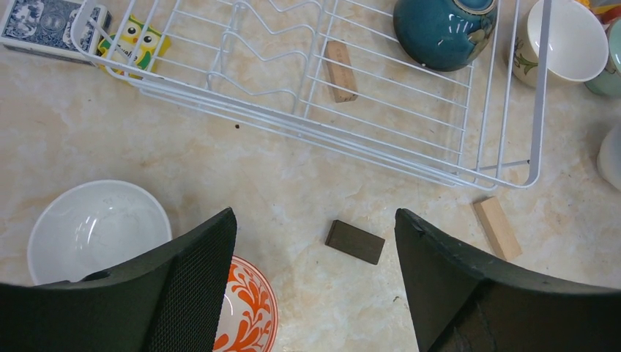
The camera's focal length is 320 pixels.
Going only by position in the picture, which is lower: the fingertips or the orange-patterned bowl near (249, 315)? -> the orange-patterned bowl near (249, 315)
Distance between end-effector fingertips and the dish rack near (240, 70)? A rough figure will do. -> 11 in
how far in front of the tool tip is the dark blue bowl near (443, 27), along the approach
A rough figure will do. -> 10 in
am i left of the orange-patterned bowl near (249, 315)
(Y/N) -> N
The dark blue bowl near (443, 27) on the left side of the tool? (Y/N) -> N
